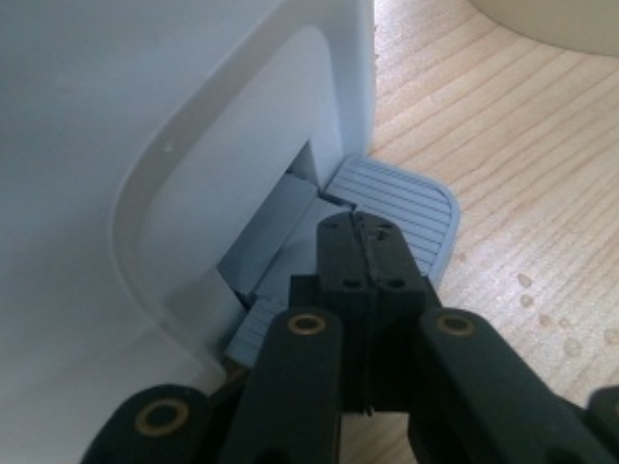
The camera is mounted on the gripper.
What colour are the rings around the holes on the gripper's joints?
The rings are a brass or gold colour.

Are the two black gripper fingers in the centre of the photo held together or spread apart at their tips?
Held together

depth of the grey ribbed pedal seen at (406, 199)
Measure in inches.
4.9

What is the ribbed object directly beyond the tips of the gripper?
It appears to be a grey foot pedal projecting from the base of a pale container.

